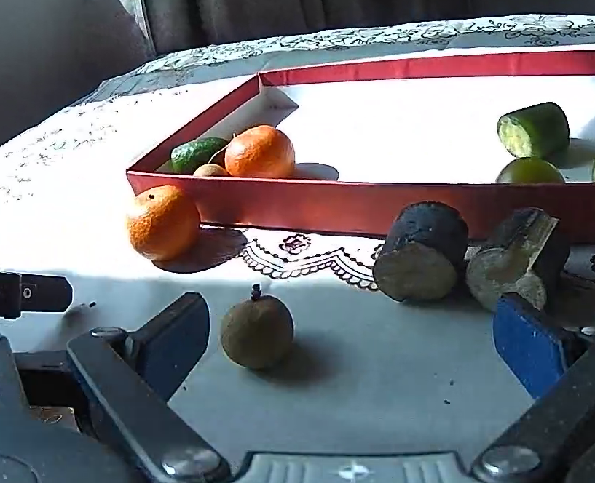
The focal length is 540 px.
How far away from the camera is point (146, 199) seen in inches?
11.61

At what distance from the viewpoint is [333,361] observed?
211 mm

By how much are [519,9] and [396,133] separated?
1.053 meters

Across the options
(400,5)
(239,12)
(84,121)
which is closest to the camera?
(84,121)

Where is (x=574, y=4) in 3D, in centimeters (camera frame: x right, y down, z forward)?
(65.0, -54.9, 107.9)

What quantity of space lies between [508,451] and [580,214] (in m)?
0.188

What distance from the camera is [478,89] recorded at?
380mm

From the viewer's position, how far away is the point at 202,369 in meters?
0.221

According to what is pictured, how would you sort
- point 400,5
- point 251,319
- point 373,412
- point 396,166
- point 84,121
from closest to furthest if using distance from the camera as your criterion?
point 373,412, point 251,319, point 396,166, point 84,121, point 400,5

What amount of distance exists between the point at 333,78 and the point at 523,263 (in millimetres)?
288

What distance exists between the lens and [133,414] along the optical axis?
73 millimetres

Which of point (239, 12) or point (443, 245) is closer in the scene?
point (443, 245)

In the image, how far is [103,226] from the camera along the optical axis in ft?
1.164

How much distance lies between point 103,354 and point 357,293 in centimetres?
16.4

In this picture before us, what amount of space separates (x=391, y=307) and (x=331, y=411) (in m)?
0.059

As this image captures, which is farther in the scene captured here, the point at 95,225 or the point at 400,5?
the point at 400,5

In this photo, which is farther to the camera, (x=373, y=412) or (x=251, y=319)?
(x=251, y=319)

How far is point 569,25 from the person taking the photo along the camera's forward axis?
0.526 m

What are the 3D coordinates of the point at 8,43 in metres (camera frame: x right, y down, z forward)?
(-0.536, -0.339, 0.846)

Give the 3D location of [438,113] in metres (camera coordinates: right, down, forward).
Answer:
(0.102, -0.092, 0.379)

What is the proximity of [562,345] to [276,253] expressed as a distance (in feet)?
0.660

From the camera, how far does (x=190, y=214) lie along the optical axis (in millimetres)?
297

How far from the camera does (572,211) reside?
217 mm
